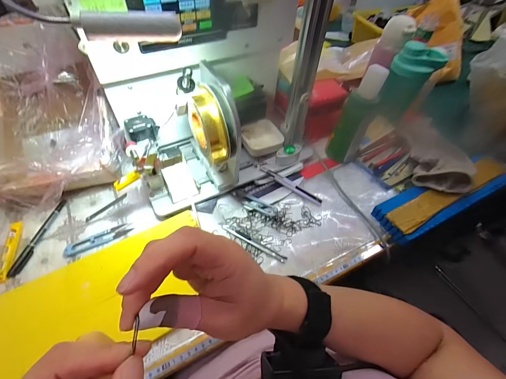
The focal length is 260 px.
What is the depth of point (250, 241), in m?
0.44
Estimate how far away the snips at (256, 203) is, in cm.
48.3
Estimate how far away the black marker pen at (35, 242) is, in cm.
42.2
